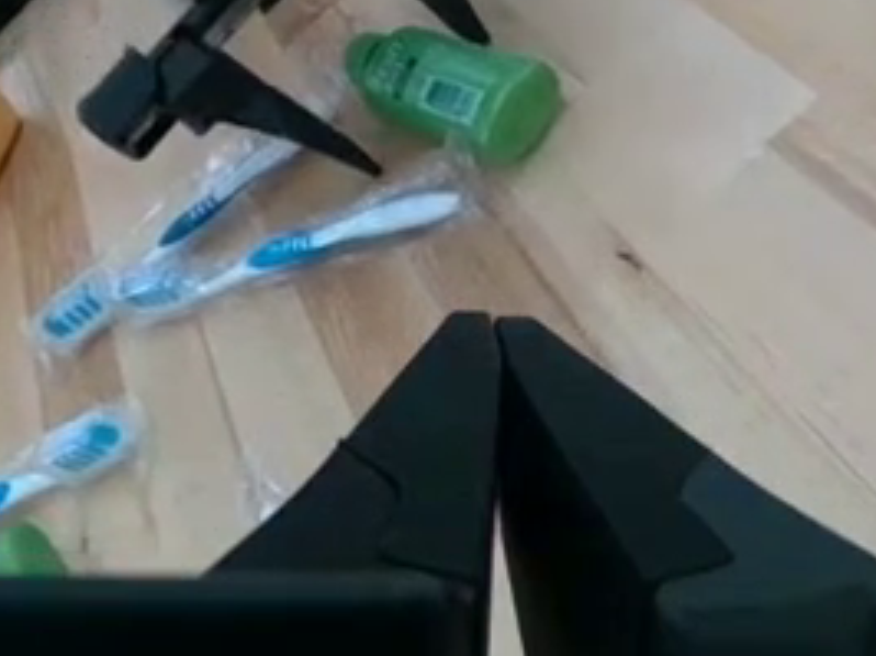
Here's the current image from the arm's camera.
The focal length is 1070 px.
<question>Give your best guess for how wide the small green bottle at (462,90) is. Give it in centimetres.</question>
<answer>~3.6 centimeters</answer>
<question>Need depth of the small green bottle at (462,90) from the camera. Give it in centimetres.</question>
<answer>~36.8 centimeters</answer>
